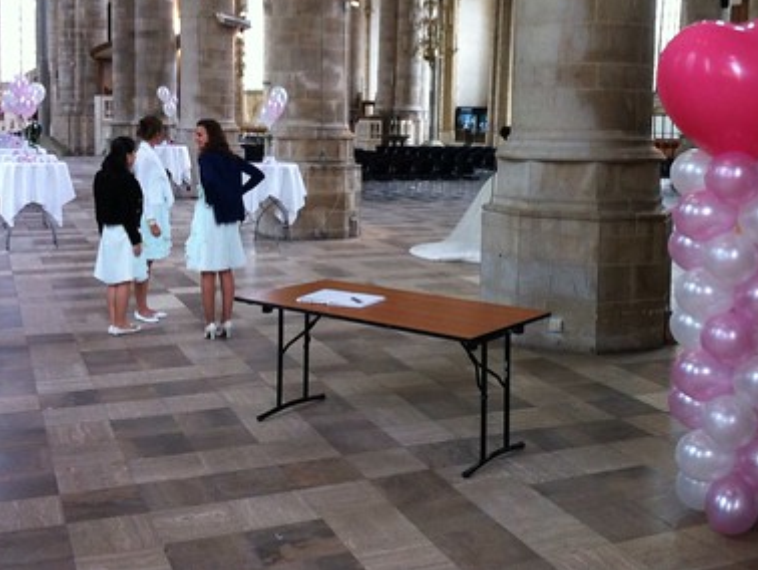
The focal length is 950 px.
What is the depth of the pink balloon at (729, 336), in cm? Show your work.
Endpoints: (728, 311), (728, 363)
True size ≈ 21.3 cm
Size in the image = 363 - 311 = 52 px
Depth = focal length · true size / size in the image = 950 · 21.3 / 52 = 389.1 cm
